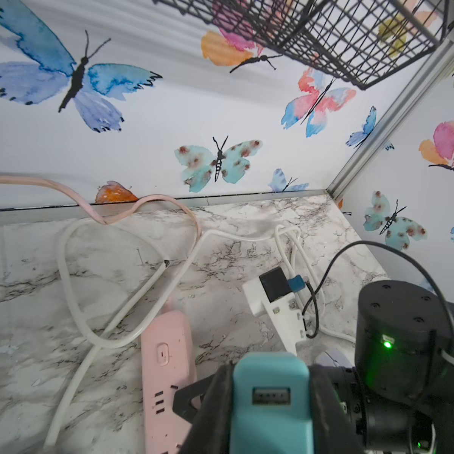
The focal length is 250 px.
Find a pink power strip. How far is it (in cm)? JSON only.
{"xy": [168, 350], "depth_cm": 25.1}
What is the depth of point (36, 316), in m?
0.242
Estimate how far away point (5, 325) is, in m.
0.229
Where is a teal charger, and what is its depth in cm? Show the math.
Location: (271, 423)
Endpoints: (232, 403), (309, 403)
Apparent size = 309 - 232 = 77 px
Real size ≈ 2.3 cm
Depth = focal length * real size / apparent size = 250 * 2.3 / 77 = 7.5 cm
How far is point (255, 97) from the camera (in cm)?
36.0
